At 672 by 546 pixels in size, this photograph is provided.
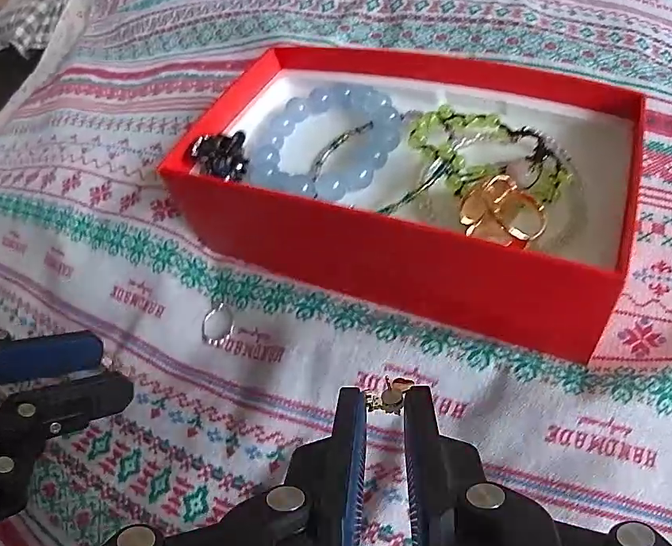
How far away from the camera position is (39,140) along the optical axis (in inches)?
13.15

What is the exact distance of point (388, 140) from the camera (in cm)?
19.0

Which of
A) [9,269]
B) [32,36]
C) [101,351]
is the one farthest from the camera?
[32,36]

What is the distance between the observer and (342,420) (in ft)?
0.34

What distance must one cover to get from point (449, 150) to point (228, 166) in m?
0.09

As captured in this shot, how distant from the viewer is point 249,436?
178 millimetres

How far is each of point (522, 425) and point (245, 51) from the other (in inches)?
11.69

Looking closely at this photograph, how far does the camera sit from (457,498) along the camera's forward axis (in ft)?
0.25

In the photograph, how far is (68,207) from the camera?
0.859 feet

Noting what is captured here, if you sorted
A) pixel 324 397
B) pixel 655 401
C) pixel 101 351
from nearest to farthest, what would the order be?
pixel 655 401, pixel 324 397, pixel 101 351

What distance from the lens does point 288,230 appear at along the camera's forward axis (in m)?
0.18

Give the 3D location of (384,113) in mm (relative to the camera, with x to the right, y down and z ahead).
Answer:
(20, -68, 199)

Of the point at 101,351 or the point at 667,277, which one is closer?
the point at 667,277

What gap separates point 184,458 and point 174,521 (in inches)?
1.04

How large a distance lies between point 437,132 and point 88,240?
196 mm

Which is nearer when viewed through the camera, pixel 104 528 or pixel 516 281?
pixel 516 281

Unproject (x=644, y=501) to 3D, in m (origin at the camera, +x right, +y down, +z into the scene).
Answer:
(0.099, 0.076, 0.123)

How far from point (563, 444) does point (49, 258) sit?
27.9 cm

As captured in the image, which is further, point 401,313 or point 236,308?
point 236,308

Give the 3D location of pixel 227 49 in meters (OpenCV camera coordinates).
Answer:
(-0.084, -0.164, 0.328)

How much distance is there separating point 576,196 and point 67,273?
9.96 inches

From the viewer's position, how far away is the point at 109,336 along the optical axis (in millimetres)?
218

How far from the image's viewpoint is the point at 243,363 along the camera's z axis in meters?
0.20
